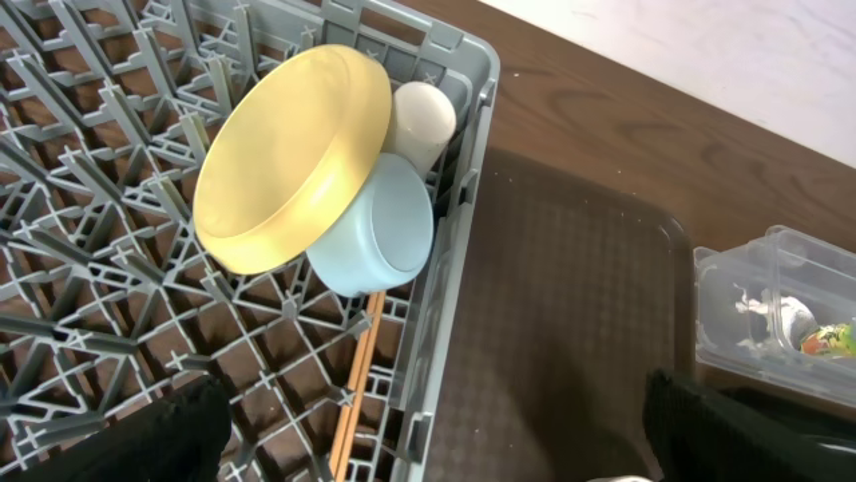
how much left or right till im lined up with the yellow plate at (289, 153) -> 3.5 inches left.
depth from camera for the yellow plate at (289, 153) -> 10.8 inches.
